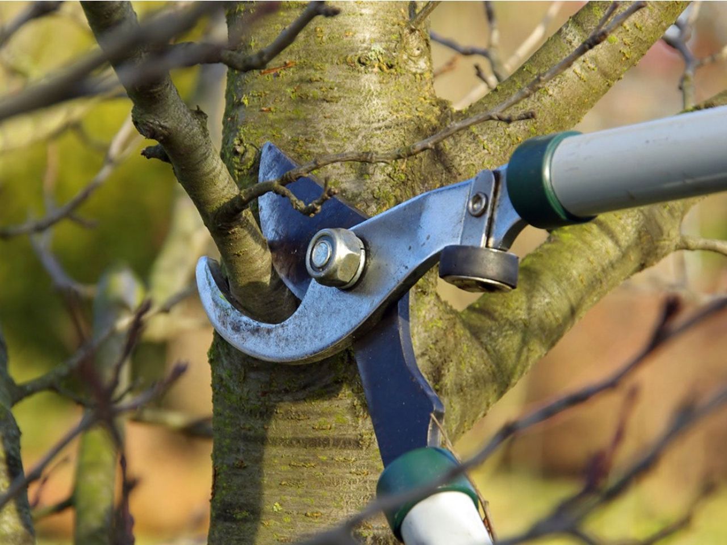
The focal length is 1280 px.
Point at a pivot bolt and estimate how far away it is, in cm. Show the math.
Position in the image: (335, 258)
Opposite edges: (316, 233), (355, 283)
Span in pixels = sqrt((355 - 316)^2 + (283 - 233)^2) = 63 px
Real span: about 2.9 cm
Depth = focal length * real span / span in pixels = 1280 * 2.9 / 63 = 58.9 cm
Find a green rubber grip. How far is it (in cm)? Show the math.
Position in the image: (538, 183)
Opposite edges: (531, 138), (545, 228)
Span in pixels = sqrt((545 - 531)^2 + (228 - 138)^2) = 91 px
Real span: about 3.7 cm
Depth = focal length * real span / span in pixels = 1280 * 3.7 / 91 = 52.0 cm
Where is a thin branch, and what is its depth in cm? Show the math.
Position in the image: (359, 157)
Opposite edges: (220, 209), (534, 113)
Span in pixels = sqrt((534 - 220)^2 + (209 - 113)^2) = 328 px
Real span: about 14.2 cm
Depth = focal length * real span / span in pixels = 1280 * 14.2 / 328 = 55.4 cm
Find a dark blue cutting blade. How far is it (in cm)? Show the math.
Position in the image: (380, 343)
Opposite edges: (262, 147), (426, 445)
Span in pixels = sqrt((426 - 262)^2 + (445 - 147)^2) = 340 px
Real span: about 15.7 cm
Depth = focal length * real span / span in pixels = 1280 * 15.7 / 340 = 59.1 cm
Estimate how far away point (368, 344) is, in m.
0.60
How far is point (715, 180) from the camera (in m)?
0.48
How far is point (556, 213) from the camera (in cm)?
51.1
